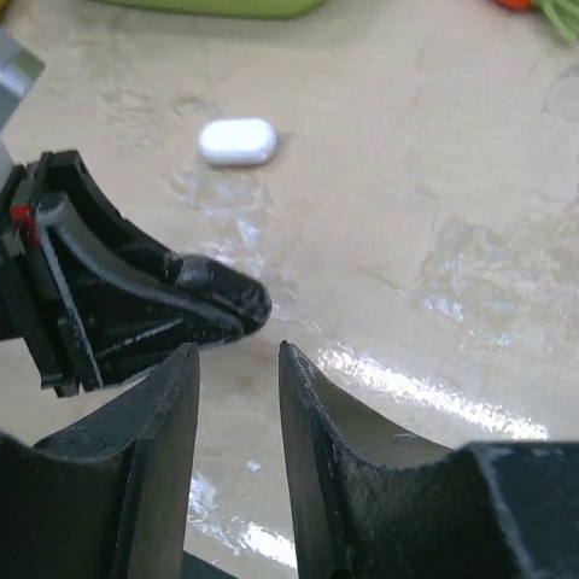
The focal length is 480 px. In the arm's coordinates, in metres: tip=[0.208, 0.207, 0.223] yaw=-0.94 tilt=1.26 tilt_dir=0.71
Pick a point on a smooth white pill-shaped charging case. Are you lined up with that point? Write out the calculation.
Smooth white pill-shaped charging case: pixel (229, 141)
Going straight down, the gripper lands at: (303, 425)
Gap right in the picture ~ -0.047 m
Gap up in the picture ~ 0.225 m
Picture right, in the arm's axes = (cos(yaw), sin(yaw)) = (cos(-0.94), sin(-0.94)) = (0.590, -0.808)
Picture up, in the arm's axes = (-sin(yaw), cos(yaw)) = (0.808, 0.590)
Move = gap right * picture right + gap up * picture up = -0.047 * (0.590, -0.808) + 0.225 * (0.808, 0.590) = (0.154, 0.171) m
Goal = tip + move = (0.208, 0.207) + (0.154, 0.171) = (0.362, 0.378) m
Length of the move = sqrt(0.154**2 + 0.171**2) = 0.230 m
Lined up (within 0.02 m)? 0.230 >= 0.02, so no
